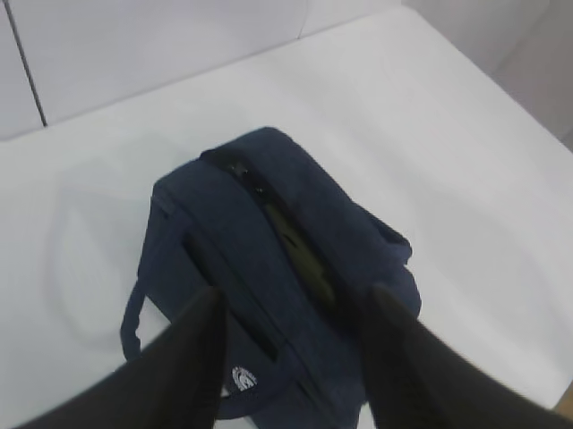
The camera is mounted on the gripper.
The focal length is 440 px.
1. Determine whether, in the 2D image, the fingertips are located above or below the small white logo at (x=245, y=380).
above
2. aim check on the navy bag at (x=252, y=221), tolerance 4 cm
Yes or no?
no
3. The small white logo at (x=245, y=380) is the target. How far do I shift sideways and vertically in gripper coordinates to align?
left: 3.5 cm, down: 17.8 cm
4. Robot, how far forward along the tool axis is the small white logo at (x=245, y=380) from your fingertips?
approximately 17.1 cm
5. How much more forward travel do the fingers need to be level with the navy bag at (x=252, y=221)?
approximately 18.1 cm
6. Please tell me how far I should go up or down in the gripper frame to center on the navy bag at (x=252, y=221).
down: 4.8 cm
